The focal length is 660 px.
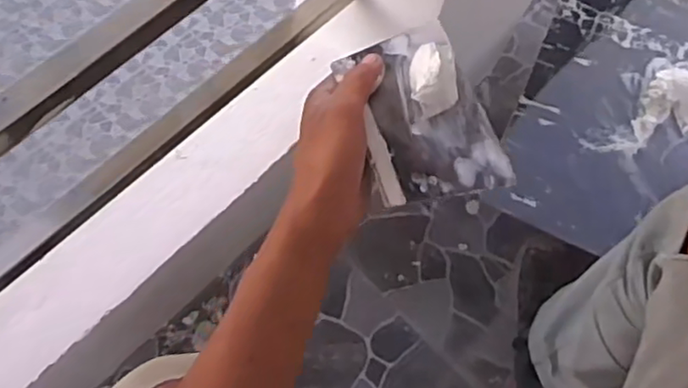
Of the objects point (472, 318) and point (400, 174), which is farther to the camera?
point (472, 318)

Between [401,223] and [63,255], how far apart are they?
49.4cm

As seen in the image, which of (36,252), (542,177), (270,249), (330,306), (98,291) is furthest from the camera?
(330,306)

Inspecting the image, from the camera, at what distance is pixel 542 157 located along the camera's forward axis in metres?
0.871

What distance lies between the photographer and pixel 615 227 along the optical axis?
0.857m

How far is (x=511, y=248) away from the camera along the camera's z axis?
1.023m

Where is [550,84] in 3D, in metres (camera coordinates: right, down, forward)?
(0.287, -0.152, 0.914)

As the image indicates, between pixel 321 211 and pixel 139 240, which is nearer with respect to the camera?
pixel 321 211

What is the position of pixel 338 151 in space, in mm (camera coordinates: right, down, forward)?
(-4, -29, 448)

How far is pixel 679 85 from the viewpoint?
2.959 feet

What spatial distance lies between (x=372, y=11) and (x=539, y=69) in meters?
0.319

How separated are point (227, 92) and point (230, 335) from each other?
0.299 meters

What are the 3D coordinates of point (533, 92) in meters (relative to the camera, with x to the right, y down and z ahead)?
(0.263, -0.140, 0.914)

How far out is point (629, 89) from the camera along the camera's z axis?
925 millimetres

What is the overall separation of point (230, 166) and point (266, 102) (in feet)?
0.302

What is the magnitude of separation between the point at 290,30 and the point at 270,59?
37 mm

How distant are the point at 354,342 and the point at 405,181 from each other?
54.6 centimetres

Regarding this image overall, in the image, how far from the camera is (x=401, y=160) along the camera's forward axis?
475 mm

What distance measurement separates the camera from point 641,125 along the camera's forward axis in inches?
35.61

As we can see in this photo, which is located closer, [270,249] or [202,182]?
[270,249]

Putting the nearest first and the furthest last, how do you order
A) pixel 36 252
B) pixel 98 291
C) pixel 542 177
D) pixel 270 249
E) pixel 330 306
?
pixel 270 249, pixel 36 252, pixel 98 291, pixel 542 177, pixel 330 306

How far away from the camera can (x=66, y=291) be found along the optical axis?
0.751m

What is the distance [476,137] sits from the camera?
486 mm
